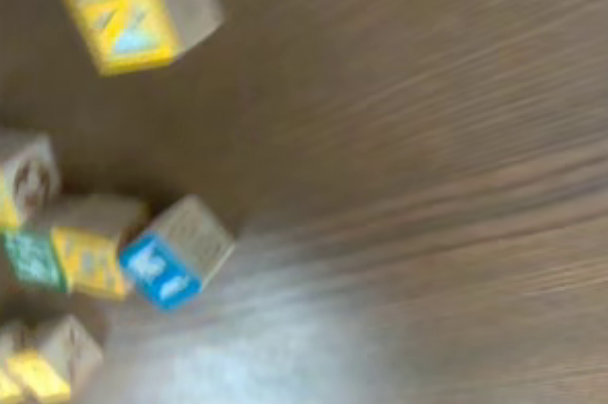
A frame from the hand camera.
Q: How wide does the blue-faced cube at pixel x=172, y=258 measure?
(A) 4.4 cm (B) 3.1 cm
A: A
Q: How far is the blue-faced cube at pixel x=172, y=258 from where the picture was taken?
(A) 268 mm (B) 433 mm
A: A
